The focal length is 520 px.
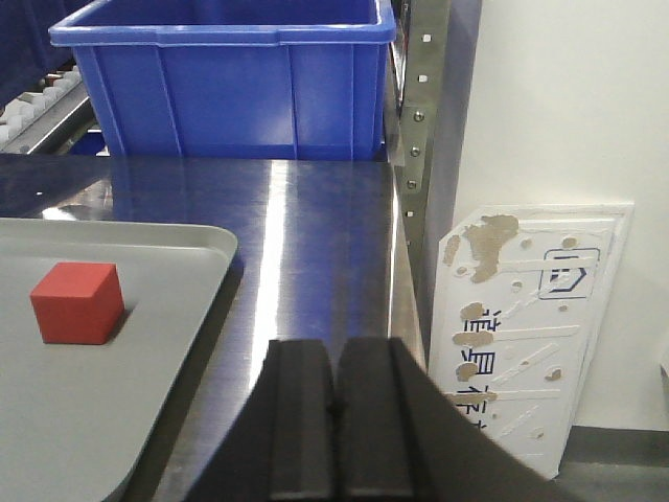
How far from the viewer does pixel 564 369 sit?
3.199 feet

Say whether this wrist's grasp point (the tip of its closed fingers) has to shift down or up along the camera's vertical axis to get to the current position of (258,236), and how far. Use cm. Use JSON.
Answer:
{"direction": "up", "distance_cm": 2.9}

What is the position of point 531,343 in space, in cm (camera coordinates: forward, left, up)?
(94.2, -34.9, -19.4)

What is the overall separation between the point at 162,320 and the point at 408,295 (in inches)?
6.44

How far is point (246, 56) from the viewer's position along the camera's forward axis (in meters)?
0.539

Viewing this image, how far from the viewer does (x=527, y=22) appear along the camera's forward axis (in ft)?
2.255

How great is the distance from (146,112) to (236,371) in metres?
0.395

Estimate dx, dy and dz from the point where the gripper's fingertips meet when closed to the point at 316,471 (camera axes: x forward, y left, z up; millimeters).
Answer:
(-46, 3, -3)

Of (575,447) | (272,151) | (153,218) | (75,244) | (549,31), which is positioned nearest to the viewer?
(75,244)

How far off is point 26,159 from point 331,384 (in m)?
0.607

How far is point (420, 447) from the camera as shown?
8.2 cm

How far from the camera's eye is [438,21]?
63.3cm

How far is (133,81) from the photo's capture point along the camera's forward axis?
0.571 metres

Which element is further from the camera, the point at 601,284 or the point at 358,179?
the point at 601,284

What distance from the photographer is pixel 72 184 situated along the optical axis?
0.531 m

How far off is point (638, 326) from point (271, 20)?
852mm

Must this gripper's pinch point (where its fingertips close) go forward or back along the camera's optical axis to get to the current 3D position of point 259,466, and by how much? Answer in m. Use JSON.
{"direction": "back", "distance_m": 0.046}

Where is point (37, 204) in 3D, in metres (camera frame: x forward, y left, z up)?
(0.494, 0.280, 0.029)

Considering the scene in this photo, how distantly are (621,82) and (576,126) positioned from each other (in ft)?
0.256

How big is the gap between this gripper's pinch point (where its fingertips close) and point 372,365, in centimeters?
1.7

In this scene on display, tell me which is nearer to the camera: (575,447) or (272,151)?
(272,151)

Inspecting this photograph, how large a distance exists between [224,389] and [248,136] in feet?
1.216

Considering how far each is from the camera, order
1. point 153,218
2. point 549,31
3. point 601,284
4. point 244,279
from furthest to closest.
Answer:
point 601,284 → point 549,31 → point 153,218 → point 244,279

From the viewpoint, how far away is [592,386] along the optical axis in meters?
1.029

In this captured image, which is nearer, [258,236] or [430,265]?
[258,236]

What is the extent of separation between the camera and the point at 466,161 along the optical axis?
785 millimetres

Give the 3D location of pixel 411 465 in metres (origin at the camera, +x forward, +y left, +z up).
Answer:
(0.080, -0.011, -0.035)
